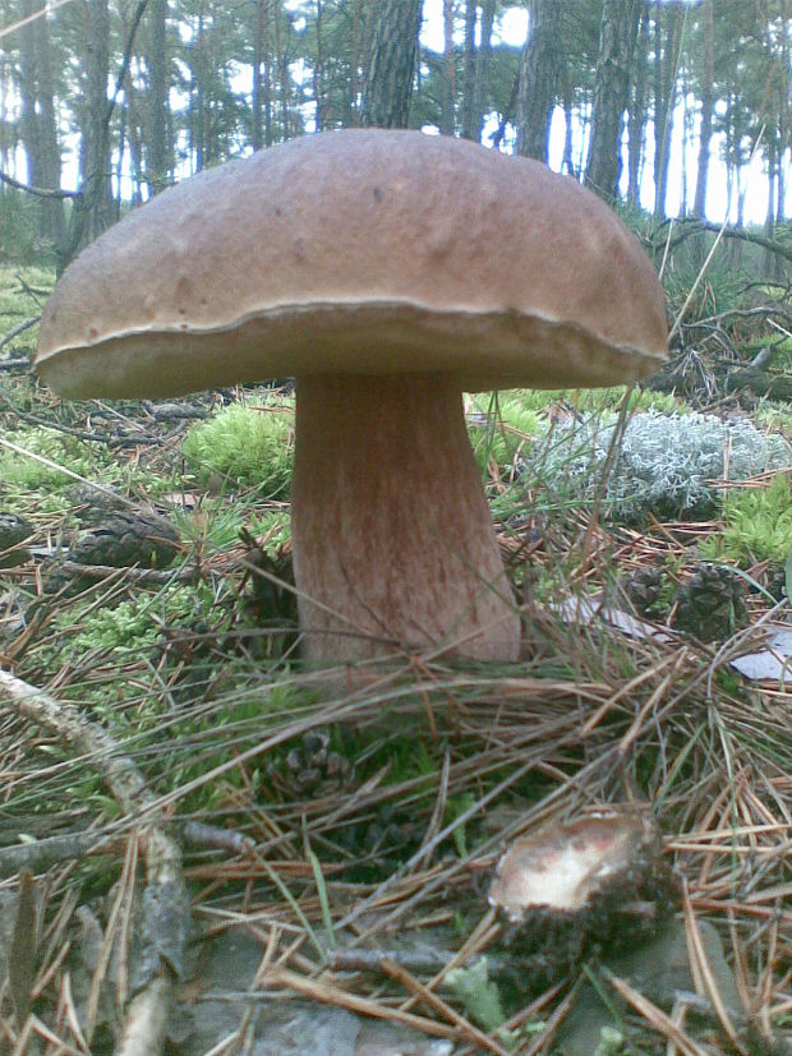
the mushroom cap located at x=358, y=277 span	13.0 cm
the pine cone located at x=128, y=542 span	4.1 cm
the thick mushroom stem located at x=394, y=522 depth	27.7 cm
